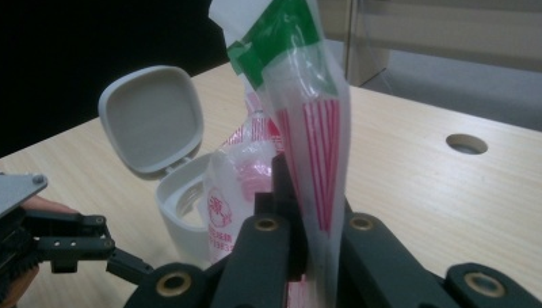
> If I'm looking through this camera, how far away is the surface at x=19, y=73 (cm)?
70 centimetres
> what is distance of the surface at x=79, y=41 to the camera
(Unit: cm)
76 centimetres
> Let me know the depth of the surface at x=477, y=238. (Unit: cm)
29 centimetres
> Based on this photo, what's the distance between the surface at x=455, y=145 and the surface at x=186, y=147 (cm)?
36 centimetres
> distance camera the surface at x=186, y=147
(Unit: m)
0.25 metres
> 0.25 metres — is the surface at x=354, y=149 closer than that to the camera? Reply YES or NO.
NO
